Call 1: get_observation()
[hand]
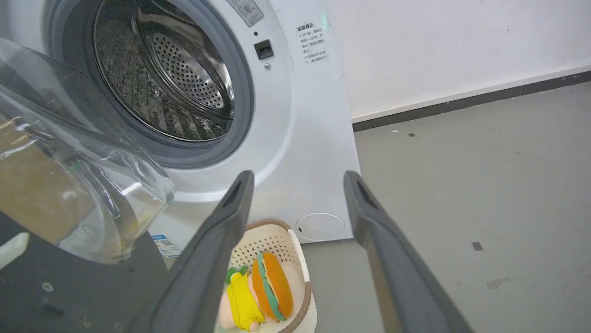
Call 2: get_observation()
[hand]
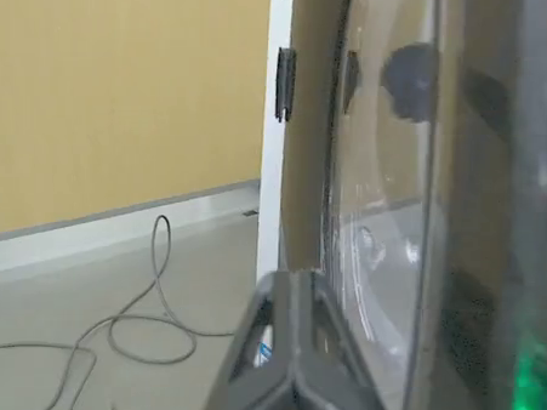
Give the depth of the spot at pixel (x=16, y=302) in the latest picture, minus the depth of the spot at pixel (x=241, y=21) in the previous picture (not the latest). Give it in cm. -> 70.8 centimetres.
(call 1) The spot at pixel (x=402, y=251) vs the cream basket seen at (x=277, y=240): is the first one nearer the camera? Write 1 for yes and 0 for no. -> 1
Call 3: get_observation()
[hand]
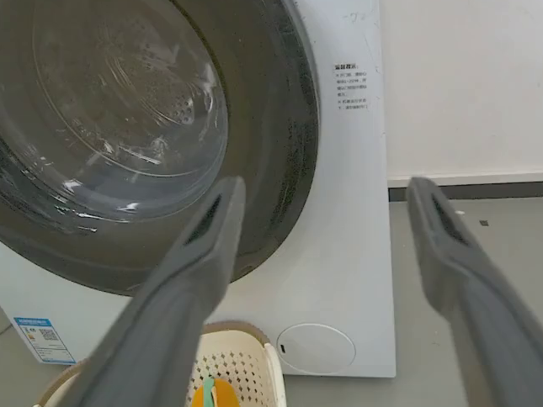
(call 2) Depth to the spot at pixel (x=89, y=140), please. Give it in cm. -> 112.2 centimetres.
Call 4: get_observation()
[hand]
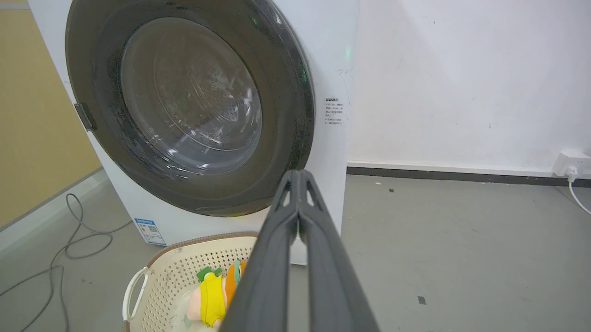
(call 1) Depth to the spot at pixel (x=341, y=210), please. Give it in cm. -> 48.6 centimetres.
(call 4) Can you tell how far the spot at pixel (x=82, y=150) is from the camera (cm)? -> 100.4 centimetres.
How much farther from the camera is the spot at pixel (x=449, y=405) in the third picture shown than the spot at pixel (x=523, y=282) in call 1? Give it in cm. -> 19.1 centimetres.
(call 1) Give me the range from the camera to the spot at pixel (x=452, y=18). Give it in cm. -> 67.4 centimetres.
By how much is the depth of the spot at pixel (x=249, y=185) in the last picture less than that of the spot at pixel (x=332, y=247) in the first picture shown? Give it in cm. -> 11.5 centimetres.
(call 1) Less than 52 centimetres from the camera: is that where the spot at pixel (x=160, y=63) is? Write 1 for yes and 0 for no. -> 0
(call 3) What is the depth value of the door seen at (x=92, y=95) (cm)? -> 50.8 centimetres.
